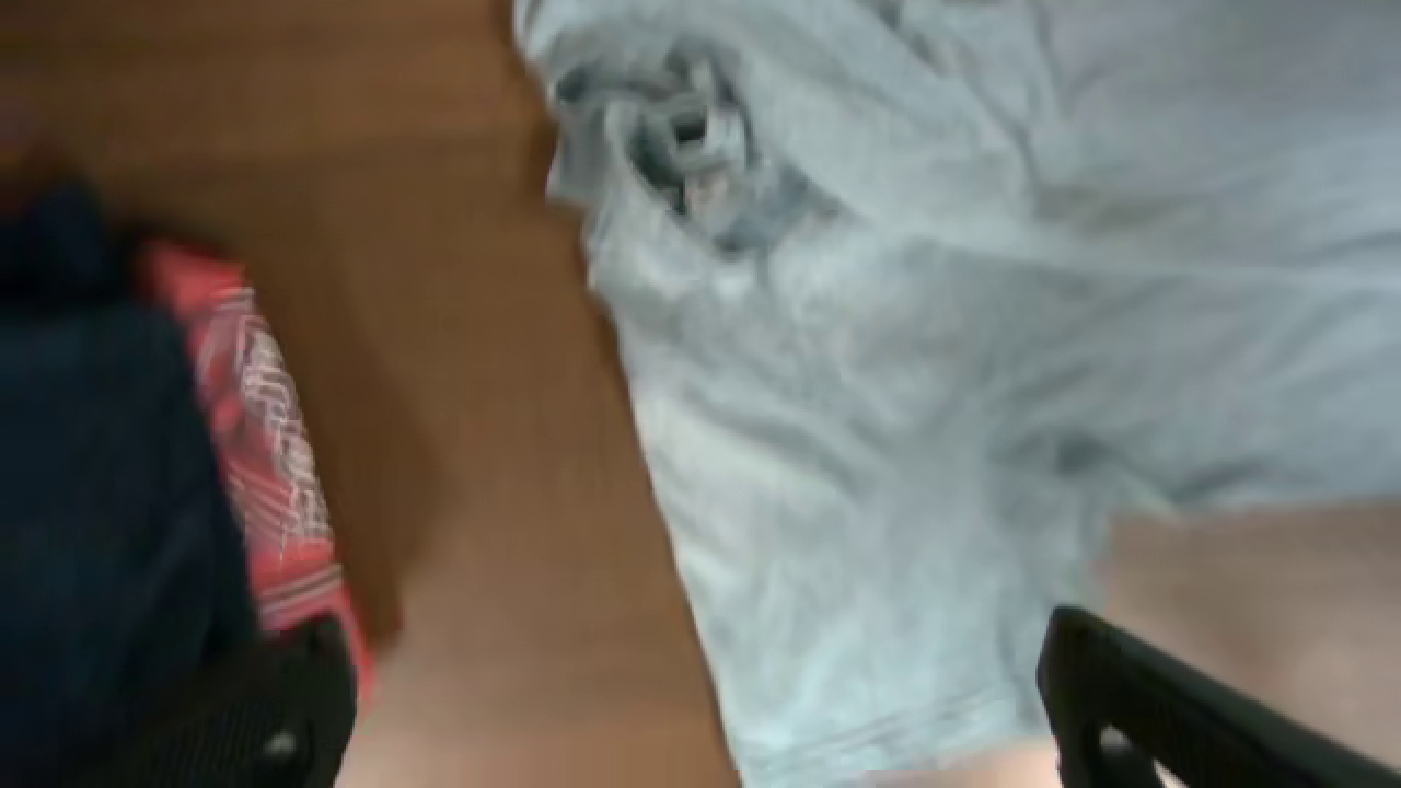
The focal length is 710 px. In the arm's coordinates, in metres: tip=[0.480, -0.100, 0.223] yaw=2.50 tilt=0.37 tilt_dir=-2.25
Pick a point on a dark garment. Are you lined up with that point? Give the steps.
Dark garment: at (123, 572)
Where the gripper would land: (692, 428)
Error right in the picture ≈ -0.204 m
Error up in the picture ≈ -0.046 m
Picture right, in the arm's axes = (cos(yaw), sin(yaw)) = (cos(2.50), sin(2.50)) = (-0.801, 0.598)
Picture up, in the arm's axes = (-sin(yaw), cos(yaw)) = (-0.598, -0.801)
Move = error right · picture right + error up · picture up = -0.204 · (-0.801, 0.598) + (-0.046) · (-0.598, -0.801) = (0.191, -0.085) m
New position = tip + move = (0.480, -0.100) + (0.191, -0.085) = (0.671, -0.185) m
Distance to move = √(0.191² + (-0.085)²) = 0.209 m
Lined up (within 0.02 m)? 0.209 ≥ 0.02, so no
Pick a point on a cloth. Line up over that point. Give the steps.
Cloth: at (198, 283)
Where the gripper would land: (692, 428)
Error right in the picture ≈ -0.198 m
Error up in the picture ≈ 0.060 m
Picture right, in the arm's axes = (cos(yaw), sin(yaw)) = (cos(2.50), sin(2.50)) = (-0.801, 0.598)
Picture up, in the arm's axes = (-sin(yaw), cos(yaw)) = (-0.598, -0.801)
Move = error right · picture right + error up · picture up = -0.198 · (-0.801, 0.598) + 0.060 · (-0.598, -0.801) = (0.123, -0.166) m
New position = tip + move = (0.480, -0.100) + (0.123, -0.166) = (0.603, -0.266) m
Distance to move = √(0.123² + (-0.166)²) = 0.207 m
Lined up before moving (within 0.02 m)? 0.207 ≥ 0.02, so no
